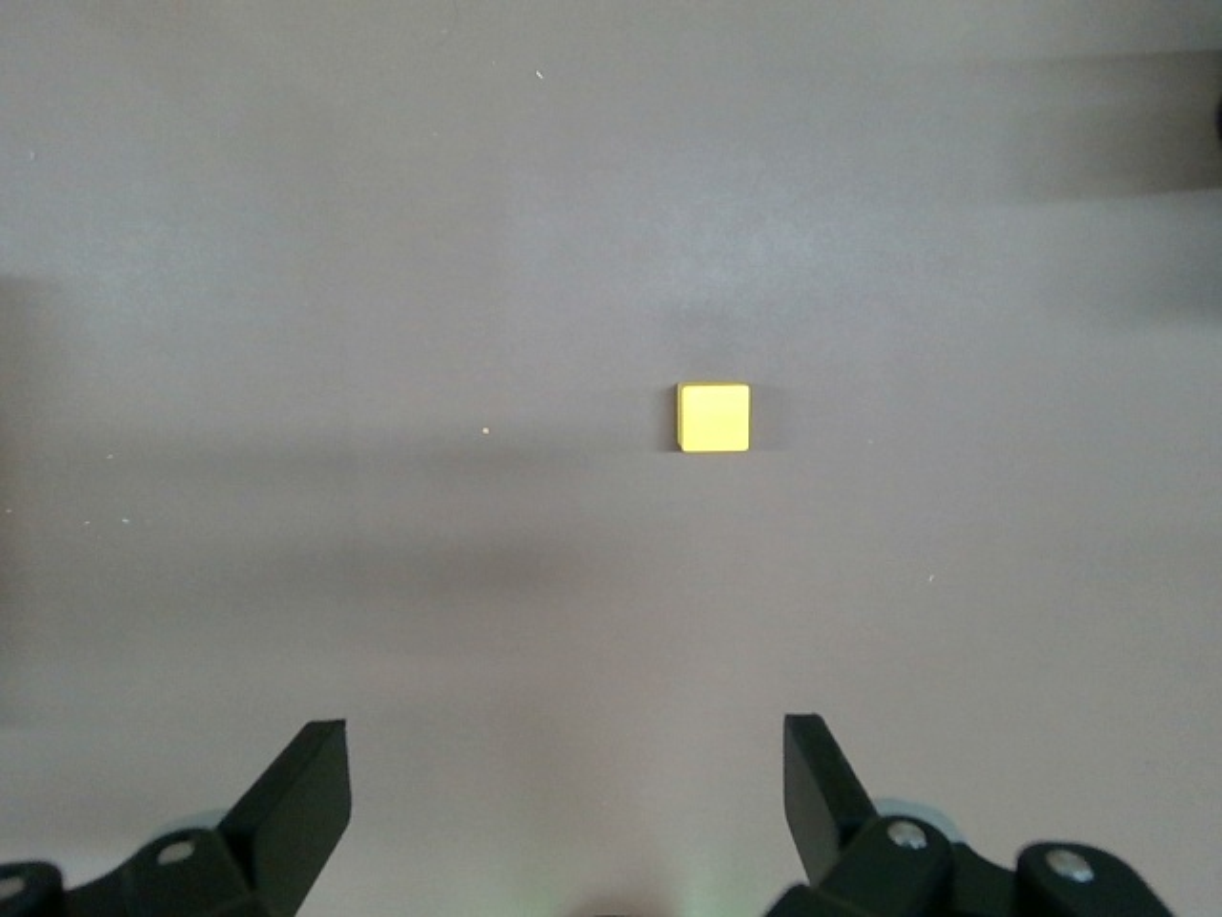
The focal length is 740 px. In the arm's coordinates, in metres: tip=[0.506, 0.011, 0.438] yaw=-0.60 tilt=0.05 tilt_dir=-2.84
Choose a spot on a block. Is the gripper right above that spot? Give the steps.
Block: pixel (715, 409)
Going straight down, the gripper lands at: (614, 449)
Gap right in the picture ≈ 0.075 m
Gap up in the picture ≈ 0.036 m
Picture right, in the arm's axes = (cos(yaw), sin(yaw)) = (cos(-0.60), sin(-0.60)) = (0.825, -0.565)
Picture up, in the arm's axes = (-sin(yaw), cos(yaw)) = (0.565, 0.825)
Move = gap right × picture right + gap up × picture up = 0.075 × (0.825, -0.565) + 0.036 × (0.565, 0.825) = (0.082, -0.013) m
Goal = tip + move = (0.506, 0.011) + (0.082, -0.013) = (0.588, -0.002) m
Distance to move = √(0.082² + (-0.013)²) = 0.083 m
Lined up (within 0.02 m)? 0.083 ≥ 0.02, so no
